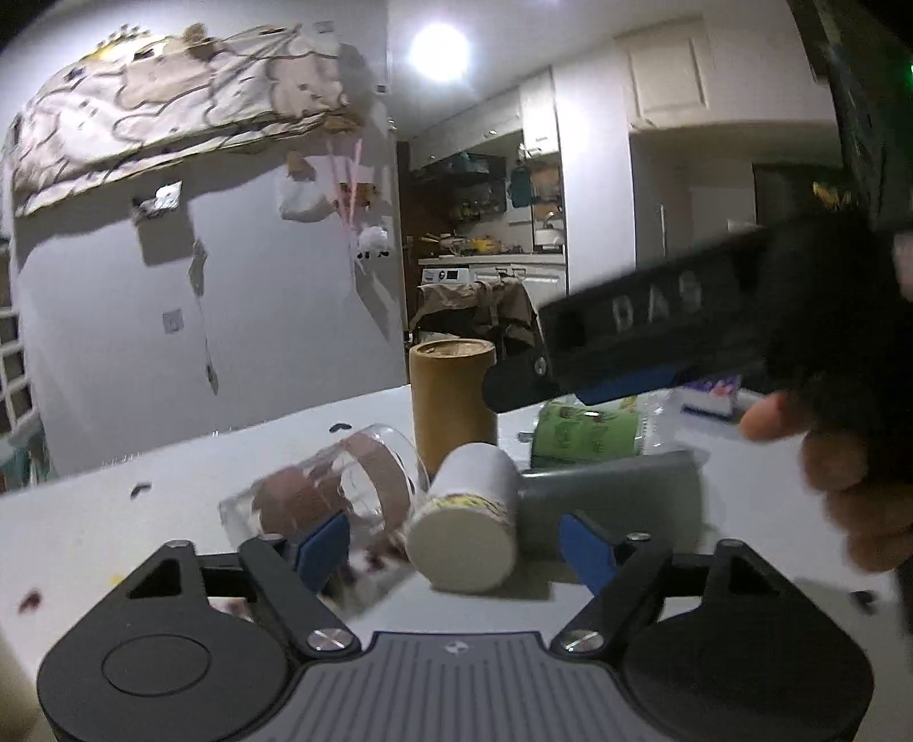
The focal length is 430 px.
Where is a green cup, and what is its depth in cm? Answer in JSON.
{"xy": [585, 434], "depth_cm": 31.3}
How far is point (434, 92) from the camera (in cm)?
204.1
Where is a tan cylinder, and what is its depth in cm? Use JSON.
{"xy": [453, 399], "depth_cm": 32.7}
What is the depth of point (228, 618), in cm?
6.1
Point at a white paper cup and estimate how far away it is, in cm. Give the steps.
Position in the image: (465, 522)
Edge pixels: (409, 516), (516, 519)
Size in pixels = √((516 − 409)² + (519 − 516)²) = 107 px
True size ≈ 6.2 cm
Distance = focal length × true size ÷ size in pixels = 430 × 6.2 ÷ 107 = 24.9 cm
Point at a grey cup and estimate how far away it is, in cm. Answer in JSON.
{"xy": [613, 505], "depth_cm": 23.8}
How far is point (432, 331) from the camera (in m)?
1.330
